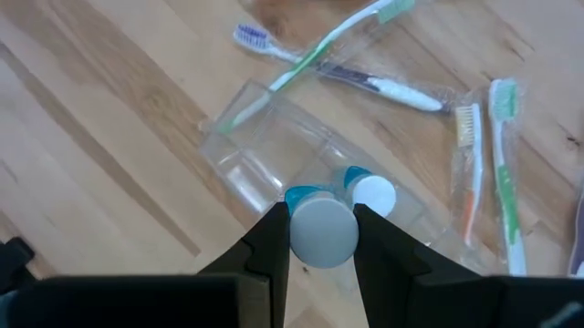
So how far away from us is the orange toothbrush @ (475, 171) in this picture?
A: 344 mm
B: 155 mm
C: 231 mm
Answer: C: 231 mm
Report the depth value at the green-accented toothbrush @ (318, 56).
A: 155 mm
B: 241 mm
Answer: B: 241 mm
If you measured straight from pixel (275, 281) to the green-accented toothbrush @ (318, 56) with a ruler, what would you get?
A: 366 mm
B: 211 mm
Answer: B: 211 mm
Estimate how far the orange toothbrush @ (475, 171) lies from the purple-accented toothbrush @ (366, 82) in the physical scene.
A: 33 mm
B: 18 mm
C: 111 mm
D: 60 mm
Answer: C: 111 mm
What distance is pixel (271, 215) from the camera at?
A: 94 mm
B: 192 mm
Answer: A: 94 mm
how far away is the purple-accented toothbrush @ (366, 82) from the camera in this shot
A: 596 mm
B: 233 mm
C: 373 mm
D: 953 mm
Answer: B: 233 mm
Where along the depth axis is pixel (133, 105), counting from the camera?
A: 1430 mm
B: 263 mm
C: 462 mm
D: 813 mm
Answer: B: 263 mm
